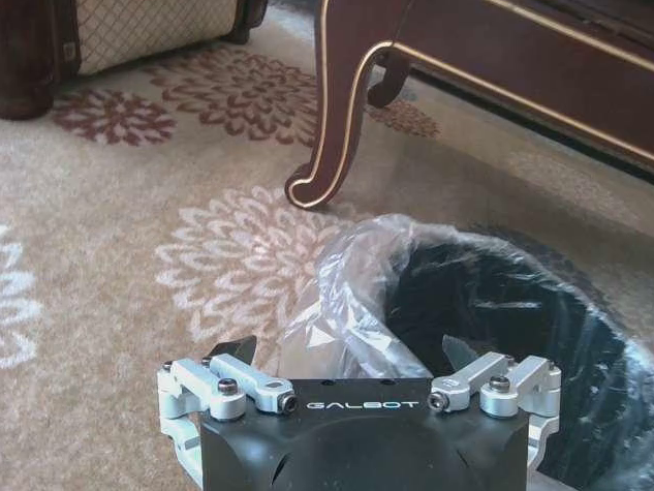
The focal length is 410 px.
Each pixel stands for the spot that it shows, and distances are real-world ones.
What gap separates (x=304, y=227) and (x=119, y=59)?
21.40 inches

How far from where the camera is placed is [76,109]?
2.497 feet

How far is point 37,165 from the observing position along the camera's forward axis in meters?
0.616

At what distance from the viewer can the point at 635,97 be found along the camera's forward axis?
20.11 inches

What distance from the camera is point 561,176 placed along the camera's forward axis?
1373mm

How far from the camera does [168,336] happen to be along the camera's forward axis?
47.3 cm

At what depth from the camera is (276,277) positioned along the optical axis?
599 mm

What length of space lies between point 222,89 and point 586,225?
3.435 feet

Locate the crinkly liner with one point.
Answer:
(352, 298)

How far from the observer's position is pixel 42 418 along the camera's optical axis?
1.217 feet

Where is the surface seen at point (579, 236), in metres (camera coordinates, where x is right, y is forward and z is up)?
(0.659, 1.055, 0.024)

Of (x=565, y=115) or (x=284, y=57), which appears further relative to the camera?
(x=284, y=57)

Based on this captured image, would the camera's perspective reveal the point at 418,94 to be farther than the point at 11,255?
Yes

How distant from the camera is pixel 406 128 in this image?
1.240 m

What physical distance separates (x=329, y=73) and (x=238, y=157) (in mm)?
287

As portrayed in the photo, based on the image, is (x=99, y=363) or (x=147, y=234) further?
(x=147, y=234)

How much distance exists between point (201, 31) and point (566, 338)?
113.0 cm

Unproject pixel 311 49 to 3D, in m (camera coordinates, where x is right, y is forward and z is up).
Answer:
(-0.059, 1.540, 0.742)
